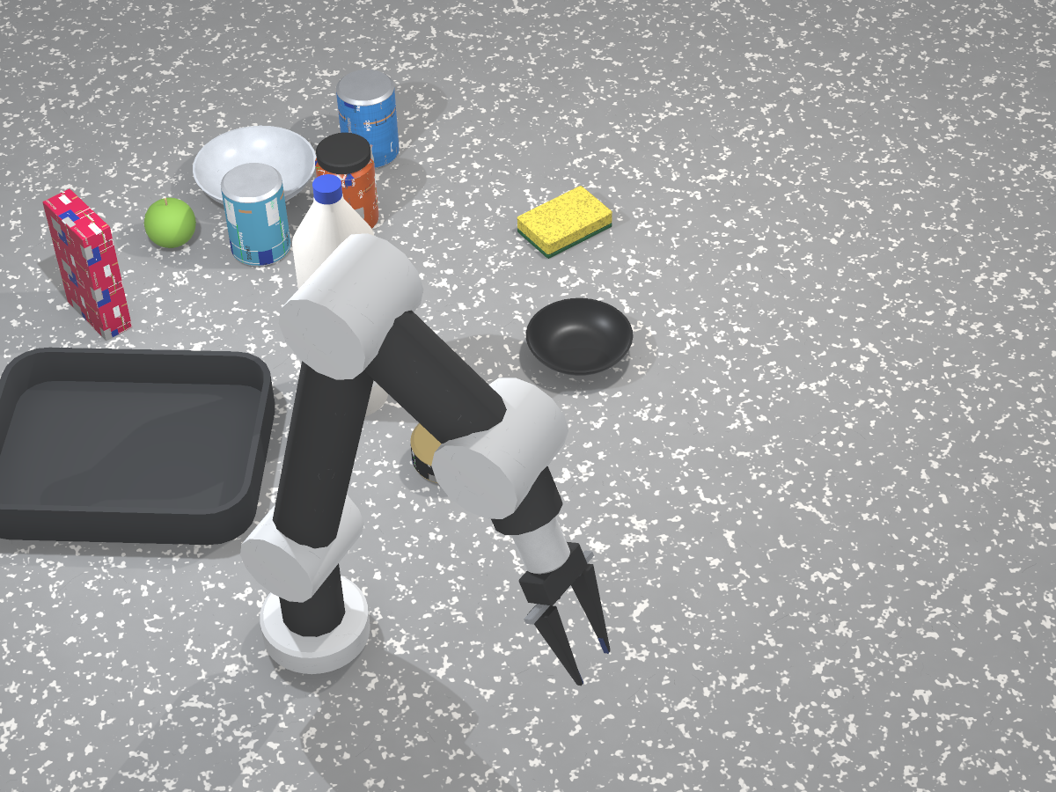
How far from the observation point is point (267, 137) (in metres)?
2.536

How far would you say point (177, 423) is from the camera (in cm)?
221.2

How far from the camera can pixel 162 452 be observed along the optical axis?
2.181 metres

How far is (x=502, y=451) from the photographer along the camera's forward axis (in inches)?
64.14

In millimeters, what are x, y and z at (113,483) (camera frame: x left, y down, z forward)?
(457, 97, 2150)

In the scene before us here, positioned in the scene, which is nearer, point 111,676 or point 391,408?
point 111,676

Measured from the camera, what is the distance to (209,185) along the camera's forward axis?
248.6 cm

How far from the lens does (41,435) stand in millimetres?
2202

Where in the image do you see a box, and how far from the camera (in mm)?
(88,264), 2223 mm

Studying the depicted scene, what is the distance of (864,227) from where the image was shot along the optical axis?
243.4 centimetres

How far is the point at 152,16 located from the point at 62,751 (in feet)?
4.073

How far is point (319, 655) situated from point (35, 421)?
50.0cm

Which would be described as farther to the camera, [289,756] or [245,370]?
[245,370]

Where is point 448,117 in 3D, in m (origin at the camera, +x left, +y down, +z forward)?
(0.106, -0.372, 2.600)

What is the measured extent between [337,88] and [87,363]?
498mm

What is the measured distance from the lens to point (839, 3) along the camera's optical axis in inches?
109.08

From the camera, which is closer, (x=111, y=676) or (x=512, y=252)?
(x=111, y=676)

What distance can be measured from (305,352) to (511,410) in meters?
0.182

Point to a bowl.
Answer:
(579, 336)
